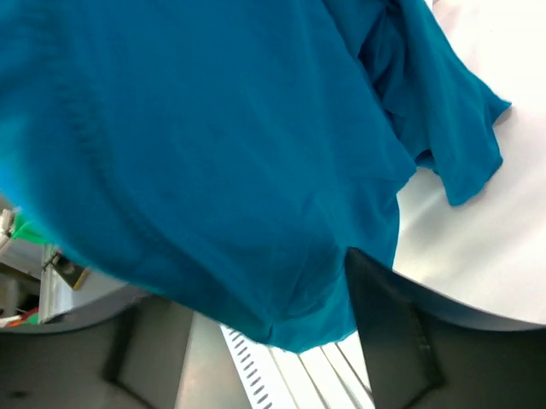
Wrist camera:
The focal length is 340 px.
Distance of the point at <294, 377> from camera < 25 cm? No.
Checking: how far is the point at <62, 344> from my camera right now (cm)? 5.2 cm.
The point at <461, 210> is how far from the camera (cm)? 36.9 cm.
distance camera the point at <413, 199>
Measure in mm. 406 mm.
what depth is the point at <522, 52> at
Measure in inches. 16.2 in.
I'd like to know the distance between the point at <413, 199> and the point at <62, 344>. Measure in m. 0.408 m.
